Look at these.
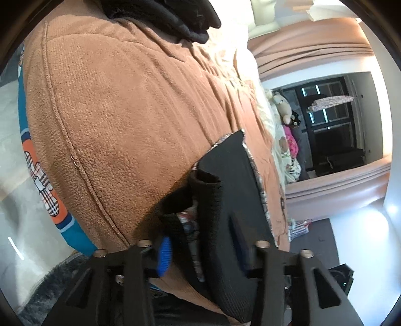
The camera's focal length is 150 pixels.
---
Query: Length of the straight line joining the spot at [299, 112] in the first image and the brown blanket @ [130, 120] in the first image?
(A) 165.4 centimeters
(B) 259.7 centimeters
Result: B
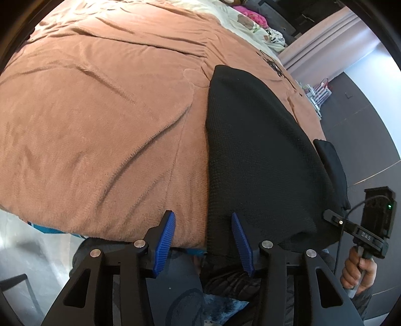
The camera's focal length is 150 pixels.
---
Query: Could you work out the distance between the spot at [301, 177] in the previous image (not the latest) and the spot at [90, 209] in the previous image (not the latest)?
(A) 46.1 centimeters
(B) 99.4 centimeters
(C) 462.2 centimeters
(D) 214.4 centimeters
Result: D
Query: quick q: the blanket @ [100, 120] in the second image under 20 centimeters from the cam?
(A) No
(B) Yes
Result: B
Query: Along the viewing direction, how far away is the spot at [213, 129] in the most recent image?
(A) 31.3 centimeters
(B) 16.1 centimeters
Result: B
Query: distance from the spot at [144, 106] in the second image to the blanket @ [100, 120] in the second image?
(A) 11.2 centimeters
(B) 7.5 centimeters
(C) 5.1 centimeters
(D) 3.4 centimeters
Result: C
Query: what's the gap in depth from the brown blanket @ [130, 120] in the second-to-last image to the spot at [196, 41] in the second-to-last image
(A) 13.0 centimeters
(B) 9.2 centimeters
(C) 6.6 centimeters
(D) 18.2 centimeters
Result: A
